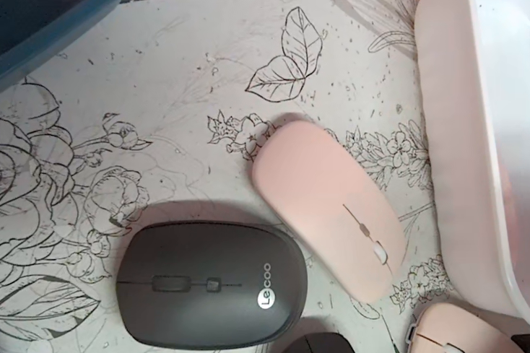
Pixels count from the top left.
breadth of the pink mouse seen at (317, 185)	5.5 cm
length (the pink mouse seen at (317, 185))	10.8 cm
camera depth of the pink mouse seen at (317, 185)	27.3 cm
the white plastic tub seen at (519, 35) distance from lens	39.7 cm
